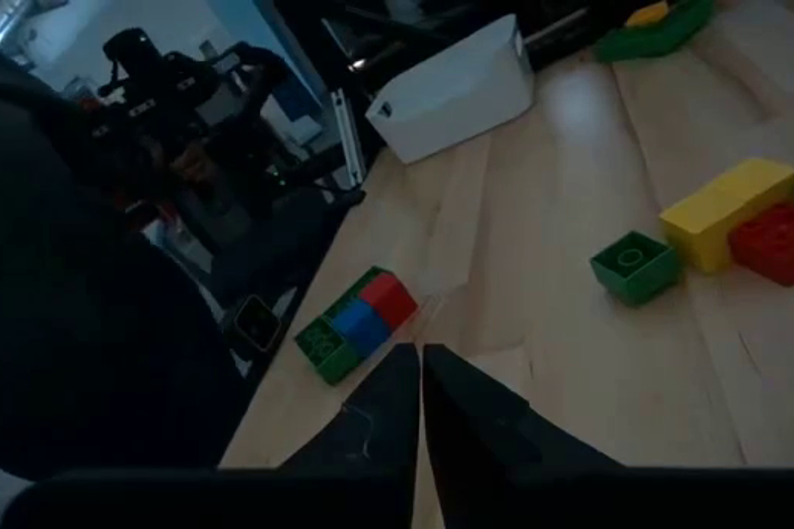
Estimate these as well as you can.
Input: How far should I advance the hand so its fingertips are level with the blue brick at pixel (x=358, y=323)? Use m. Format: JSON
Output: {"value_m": 0.242}
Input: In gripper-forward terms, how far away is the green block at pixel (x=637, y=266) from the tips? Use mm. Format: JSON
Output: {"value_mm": 159}
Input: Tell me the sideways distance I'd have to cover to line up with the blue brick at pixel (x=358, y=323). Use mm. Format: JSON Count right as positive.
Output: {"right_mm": -24}
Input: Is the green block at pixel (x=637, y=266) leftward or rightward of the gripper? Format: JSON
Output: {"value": "right"}
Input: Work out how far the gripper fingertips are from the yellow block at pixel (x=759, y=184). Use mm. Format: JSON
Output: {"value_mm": 247}
